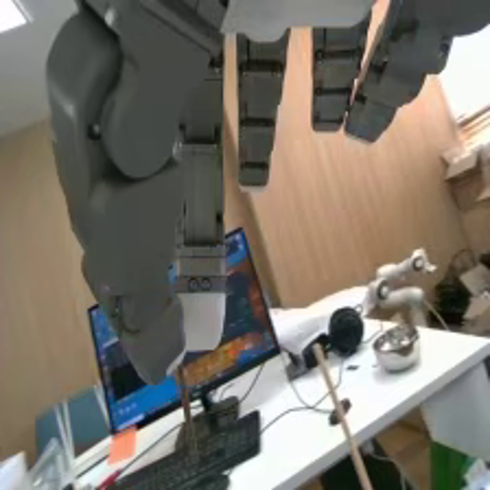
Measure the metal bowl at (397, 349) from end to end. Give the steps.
Real size ≈ 9.9 cm
Endpoints: (397, 327), (397, 370)
Apparent size = 370 - 327 = 43 px
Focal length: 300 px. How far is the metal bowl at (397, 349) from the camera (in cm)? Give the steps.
Distance = focal length · real size / apparent size = 300 · 9.9 / 43 = 69.1 cm
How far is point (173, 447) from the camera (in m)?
0.89
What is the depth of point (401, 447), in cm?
164.3
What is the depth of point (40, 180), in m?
2.52
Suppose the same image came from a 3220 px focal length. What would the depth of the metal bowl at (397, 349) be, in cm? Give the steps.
Distance = focal length · real size / apparent size = 3220 · 9.9 / 43 = 741.3 cm
